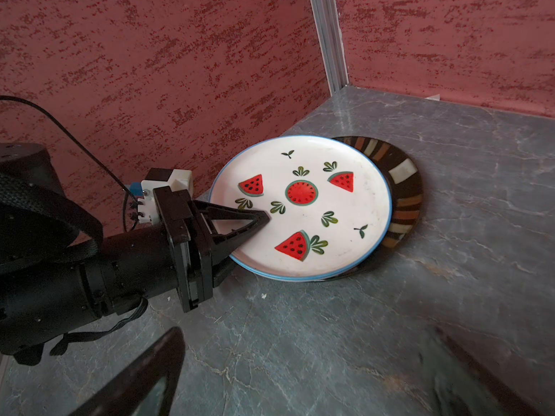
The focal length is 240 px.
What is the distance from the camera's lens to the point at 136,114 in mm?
407

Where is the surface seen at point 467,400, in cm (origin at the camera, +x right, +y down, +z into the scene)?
(5.1, 4.8, 6.1)

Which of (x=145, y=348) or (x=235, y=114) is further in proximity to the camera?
(x=235, y=114)

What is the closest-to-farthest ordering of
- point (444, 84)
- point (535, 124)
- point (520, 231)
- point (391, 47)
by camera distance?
point (520, 231) < point (535, 124) < point (444, 84) < point (391, 47)

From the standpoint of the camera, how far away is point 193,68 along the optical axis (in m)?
0.420

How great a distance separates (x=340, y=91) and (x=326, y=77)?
0.065 metres

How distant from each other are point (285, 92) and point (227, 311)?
16.88 inches

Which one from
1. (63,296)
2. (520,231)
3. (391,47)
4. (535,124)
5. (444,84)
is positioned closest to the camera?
(63,296)

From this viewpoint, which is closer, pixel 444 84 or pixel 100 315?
pixel 100 315

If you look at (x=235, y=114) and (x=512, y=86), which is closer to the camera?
(x=512, y=86)

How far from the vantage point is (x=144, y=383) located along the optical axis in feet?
0.260

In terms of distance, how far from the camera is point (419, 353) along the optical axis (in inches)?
7.23

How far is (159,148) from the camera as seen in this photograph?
17.48 inches

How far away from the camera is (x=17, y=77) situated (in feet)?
1.081

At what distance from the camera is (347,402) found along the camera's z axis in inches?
7.21

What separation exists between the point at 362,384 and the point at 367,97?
17.81 inches

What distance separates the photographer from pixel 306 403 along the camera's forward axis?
19.4 cm

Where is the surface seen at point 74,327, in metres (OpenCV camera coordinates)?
(-0.141, 0.078, 0.185)

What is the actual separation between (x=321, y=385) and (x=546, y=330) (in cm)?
17.2

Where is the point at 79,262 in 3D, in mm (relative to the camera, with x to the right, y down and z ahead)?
(-139, 36, 185)

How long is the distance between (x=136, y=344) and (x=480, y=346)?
0.345 meters

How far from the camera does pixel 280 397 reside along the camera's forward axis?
204mm
